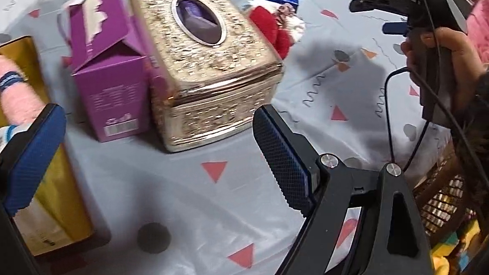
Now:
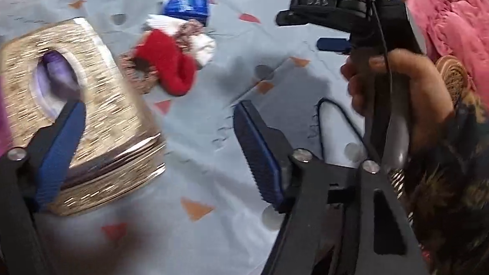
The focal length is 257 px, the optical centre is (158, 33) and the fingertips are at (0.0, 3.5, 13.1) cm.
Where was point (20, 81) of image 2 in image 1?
[162, 14]
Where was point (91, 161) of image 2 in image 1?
[233, 73]
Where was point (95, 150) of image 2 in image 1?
[235, 66]
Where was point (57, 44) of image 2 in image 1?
out of view
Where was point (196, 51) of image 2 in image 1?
[290, 29]
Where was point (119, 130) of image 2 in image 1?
[252, 55]
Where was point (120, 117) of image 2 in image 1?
[253, 47]
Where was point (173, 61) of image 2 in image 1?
[273, 34]
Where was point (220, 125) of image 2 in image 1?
[308, 89]
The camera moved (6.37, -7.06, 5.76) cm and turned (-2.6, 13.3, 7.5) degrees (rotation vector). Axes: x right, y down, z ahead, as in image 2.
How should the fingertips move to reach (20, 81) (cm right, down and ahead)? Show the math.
Match in image 1: (162, 14)
Lens distortion: too large to triangulate
Estimated depth ≈ 20.4 cm
Right of the camera ≈ -12.4 cm
Down from the camera ≈ 4.3 cm
Offset = (right, down, depth) - fingertips = (-12.4, 4.3, 20.4) - (0.0, 3.5, 13.1) = (-12.4, 0.8, 7.3) cm
Between the fingers? no
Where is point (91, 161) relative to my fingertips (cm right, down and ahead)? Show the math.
Match in image 1: (233, 73)
Lens distortion: too large to triangulate
Estimated depth ≈ 16.2 cm
Right of the camera ≈ -4.7 cm
Down from the camera ≈ 9.0 cm
Offset = (right, down, depth) - fingertips = (-4.7, 9.0, 16.2) - (0.0, 3.5, 13.1) = (-4.7, 5.5, 3.1) cm
Between the fingers? no
